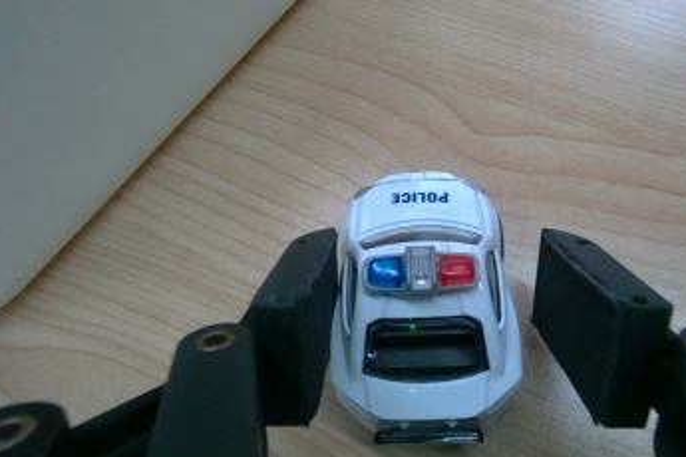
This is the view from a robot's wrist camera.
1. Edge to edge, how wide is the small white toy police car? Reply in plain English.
That'd be about 4 centimetres.
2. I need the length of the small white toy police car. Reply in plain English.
Approximately 5 centimetres.
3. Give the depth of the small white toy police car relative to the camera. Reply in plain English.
About 8 centimetres from the camera.
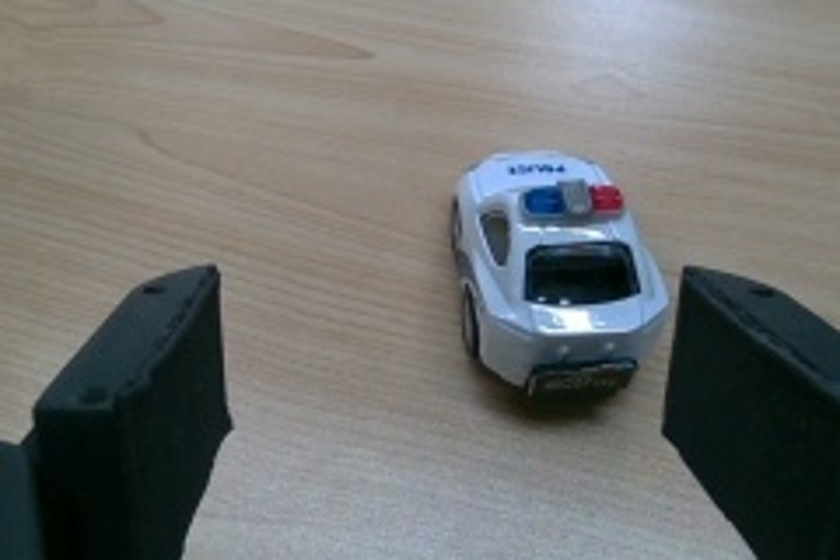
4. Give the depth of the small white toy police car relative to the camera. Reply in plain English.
About 16 centimetres from the camera.
